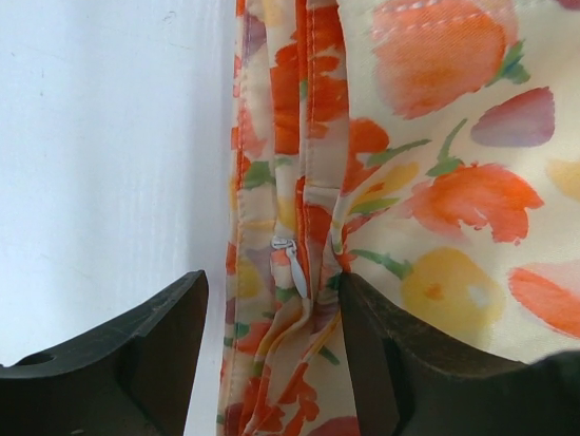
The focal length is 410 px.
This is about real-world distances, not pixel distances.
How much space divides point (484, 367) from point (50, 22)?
6.58 inches

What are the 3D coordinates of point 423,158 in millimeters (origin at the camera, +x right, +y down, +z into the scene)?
(42, -19, 131)

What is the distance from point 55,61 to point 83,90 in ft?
0.045

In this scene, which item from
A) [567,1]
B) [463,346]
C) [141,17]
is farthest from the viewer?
[141,17]

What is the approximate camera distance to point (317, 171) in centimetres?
13.1

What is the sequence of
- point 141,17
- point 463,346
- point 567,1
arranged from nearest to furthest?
point 463,346
point 567,1
point 141,17

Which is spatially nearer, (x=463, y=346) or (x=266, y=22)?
(x=463, y=346)

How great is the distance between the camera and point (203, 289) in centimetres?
14.6

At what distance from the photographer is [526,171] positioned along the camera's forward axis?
0.133m

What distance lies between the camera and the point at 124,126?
15.0 centimetres

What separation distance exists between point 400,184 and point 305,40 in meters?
0.053

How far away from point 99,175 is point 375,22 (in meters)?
0.111

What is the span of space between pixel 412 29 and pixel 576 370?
0.106 m

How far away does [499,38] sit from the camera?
0.115 meters

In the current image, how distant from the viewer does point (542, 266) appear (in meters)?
0.134

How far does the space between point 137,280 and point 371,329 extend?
106 millimetres

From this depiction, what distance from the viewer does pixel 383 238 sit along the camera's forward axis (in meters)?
0.140

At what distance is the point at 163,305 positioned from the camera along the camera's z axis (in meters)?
0.107

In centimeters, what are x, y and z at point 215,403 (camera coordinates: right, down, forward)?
(-3.2, 8.0, 17.5)

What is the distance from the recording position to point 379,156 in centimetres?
12.6

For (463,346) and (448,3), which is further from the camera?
(448,3)

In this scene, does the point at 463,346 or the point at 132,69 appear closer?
the point at 463,346

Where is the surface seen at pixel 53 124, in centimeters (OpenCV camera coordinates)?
(-8.8, -3.5, 15.3)
